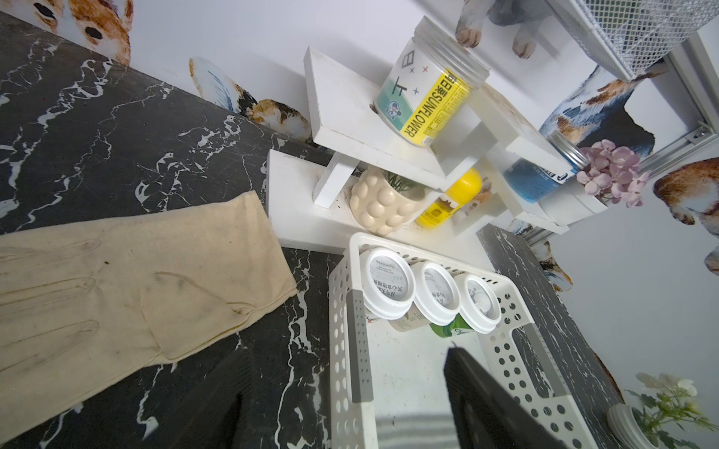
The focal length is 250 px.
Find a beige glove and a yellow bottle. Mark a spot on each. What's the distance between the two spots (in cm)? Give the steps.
Beige glove: pixel (121, 293), depth: about 19.3 cm
Yellow bottle: pixel (465, 189), depth: about 40.8 cm
Gap across the image: about 37.4 cm
Depth gap = 40.8 - 19.3 = 21.5 cm
Distance = sqrt(gap across the image^2 + depth gap^2) = sqrt(37.4^2 + 21.5^2) = 43.1 cm
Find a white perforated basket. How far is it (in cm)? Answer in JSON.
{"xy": [555, 412], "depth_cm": 31.7}
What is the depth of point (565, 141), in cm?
35.2
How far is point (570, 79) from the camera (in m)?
0.454
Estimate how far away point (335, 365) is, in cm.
24.1
